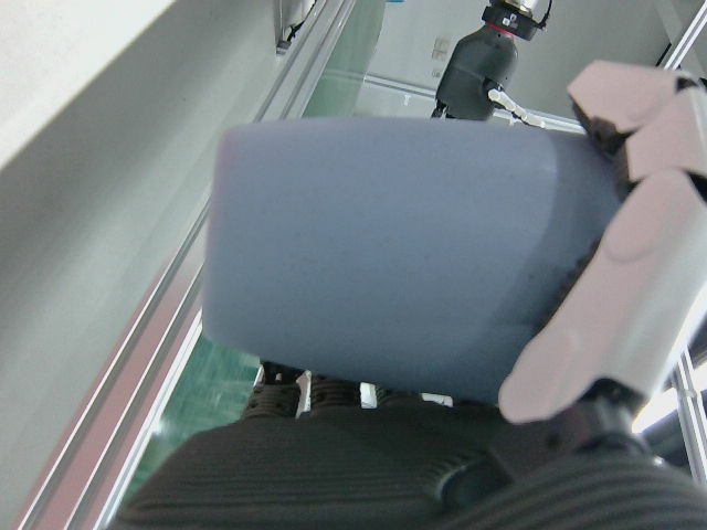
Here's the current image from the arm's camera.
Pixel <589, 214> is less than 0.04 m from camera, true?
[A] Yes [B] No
[B]

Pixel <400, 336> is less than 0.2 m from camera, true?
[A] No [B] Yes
[B]

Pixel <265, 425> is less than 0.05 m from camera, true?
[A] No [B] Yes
[A]

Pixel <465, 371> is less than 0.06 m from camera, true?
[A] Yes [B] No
[B]

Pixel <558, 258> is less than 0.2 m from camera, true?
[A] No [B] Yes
[B]

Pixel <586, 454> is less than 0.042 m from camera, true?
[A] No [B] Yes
[A]

